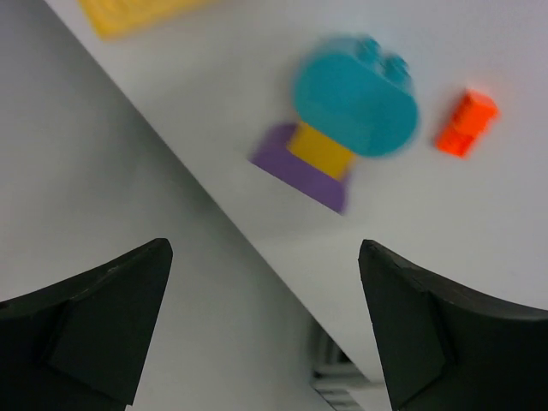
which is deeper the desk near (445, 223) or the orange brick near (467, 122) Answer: The desk is further away.
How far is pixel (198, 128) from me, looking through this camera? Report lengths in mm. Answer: Pixel (198, 128) sits about 226 millimetres away.
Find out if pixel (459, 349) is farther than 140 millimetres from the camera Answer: No.
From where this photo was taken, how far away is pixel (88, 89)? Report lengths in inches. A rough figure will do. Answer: The camera is 11 inches from pixel (88, 89).
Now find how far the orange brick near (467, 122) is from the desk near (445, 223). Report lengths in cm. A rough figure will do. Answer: They're about 8 centimetres apart.
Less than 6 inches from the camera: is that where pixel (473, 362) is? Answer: Yes.
